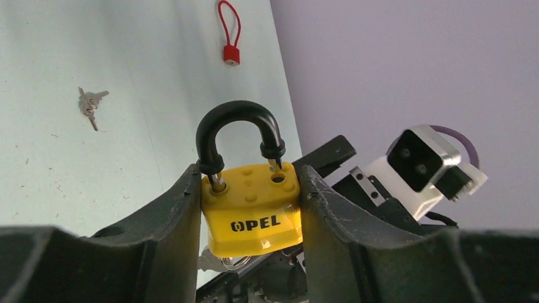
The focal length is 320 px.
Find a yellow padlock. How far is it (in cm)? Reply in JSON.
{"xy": [252, 211], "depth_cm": 13.3}
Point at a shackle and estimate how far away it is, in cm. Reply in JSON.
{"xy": [239, 110], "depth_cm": 11.6}
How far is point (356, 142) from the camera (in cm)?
76.2
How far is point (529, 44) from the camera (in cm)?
57.0
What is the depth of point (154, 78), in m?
0.46
